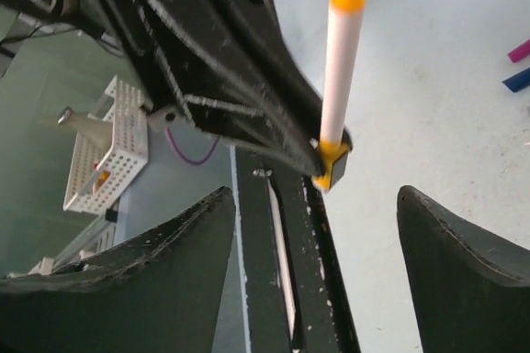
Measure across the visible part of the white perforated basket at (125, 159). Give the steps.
Physical span ≈ 30.8 cm
Edge pixels: (99, 213), (124, 82)
Span in the image = sqrt((124 - 99)^2 + (213 - 82)^2) = 133 px
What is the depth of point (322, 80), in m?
0.552
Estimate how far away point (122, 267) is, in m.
0.075
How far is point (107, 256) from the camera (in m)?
0.083
